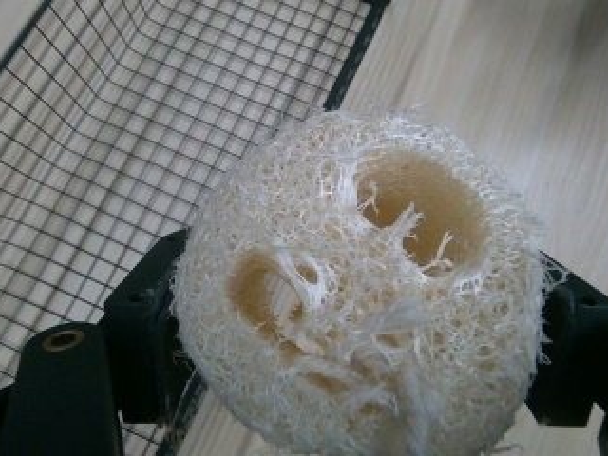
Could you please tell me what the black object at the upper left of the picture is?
A wire mesh basket
Give me the range from the camera to point (582, 405). Report lengths in centimeters.
7.1 cm
closer to camera: point (576, 113) or the sponge seen at (354, 285)?
the sponge seen at (354, 285)
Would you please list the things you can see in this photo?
A pale loofah sponge, a black wire basket, dark gripper fingers and a light wood-grain surface are in view.
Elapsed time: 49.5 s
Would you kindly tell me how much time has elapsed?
49.5 seconds
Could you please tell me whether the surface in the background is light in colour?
Yes, it is light.
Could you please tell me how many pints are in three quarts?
There are six pints in three quarts.
